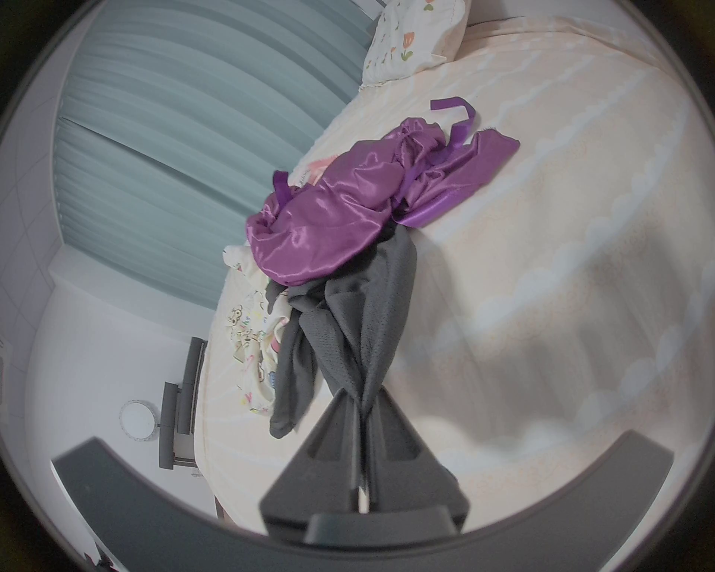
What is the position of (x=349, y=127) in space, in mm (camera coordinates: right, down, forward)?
(-21, -479, 480)

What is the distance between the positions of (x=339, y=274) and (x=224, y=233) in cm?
183.7

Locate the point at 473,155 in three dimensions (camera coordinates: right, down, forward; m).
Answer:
(0.103, -0.115, 0.133)

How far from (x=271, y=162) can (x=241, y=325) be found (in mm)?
1297

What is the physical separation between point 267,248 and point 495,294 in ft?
0.647

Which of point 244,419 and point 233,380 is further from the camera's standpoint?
point 233,380

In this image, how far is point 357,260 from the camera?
0.176m

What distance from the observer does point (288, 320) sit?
0.195 m

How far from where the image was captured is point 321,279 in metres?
0.182

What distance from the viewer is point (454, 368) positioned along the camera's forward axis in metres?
0.106

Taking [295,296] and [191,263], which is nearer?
[295,296]

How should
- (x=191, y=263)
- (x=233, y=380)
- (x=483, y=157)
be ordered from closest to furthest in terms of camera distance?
(x=483, y=157)
(x=233, y=380)
(x=191, y=263)

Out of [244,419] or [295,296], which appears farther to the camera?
[244,419]

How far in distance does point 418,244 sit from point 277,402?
0.210m

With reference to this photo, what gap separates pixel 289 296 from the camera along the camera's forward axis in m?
0.197

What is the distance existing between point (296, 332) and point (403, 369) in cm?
11.4

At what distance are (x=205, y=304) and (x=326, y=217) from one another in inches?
115.84

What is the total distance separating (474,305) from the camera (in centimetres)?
11.1

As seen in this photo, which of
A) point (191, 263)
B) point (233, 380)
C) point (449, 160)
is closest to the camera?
point (449, 160)

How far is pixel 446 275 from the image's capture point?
0.133 m

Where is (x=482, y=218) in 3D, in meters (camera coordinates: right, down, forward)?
(0.094, -0.051, 0.125)

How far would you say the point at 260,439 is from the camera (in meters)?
0.237

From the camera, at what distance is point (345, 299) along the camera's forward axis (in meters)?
0.127
